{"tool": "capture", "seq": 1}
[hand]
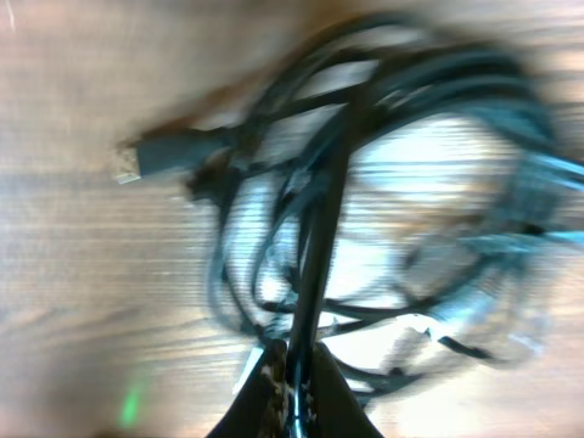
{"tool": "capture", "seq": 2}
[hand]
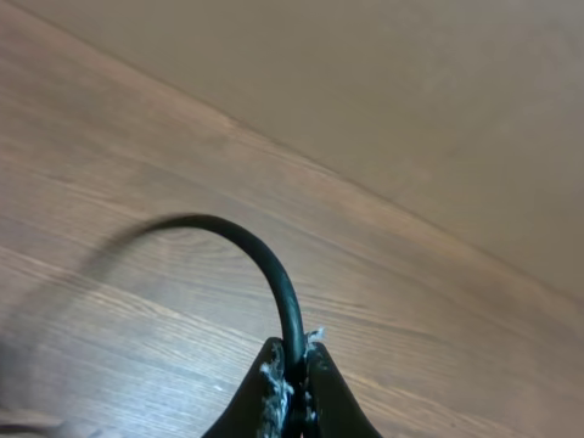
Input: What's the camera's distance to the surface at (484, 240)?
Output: Approximately 900 mm
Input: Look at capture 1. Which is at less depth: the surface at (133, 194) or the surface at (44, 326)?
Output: The surface at (133, 194)
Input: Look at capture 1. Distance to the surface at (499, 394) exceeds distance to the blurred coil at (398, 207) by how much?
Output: Approximately 99 mm
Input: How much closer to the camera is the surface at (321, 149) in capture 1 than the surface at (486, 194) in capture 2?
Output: 635 mm
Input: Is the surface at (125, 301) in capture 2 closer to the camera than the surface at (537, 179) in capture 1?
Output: No
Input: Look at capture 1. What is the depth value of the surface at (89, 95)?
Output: Approximately 141 mm
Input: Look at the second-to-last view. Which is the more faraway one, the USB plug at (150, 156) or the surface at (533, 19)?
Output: The USB plug at (150, 156)
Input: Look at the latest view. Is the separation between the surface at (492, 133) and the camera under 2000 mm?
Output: Yes
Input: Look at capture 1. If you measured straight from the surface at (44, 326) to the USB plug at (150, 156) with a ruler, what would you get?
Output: Approximately 158 mm
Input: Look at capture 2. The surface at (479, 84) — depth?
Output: Approximately 593 mm
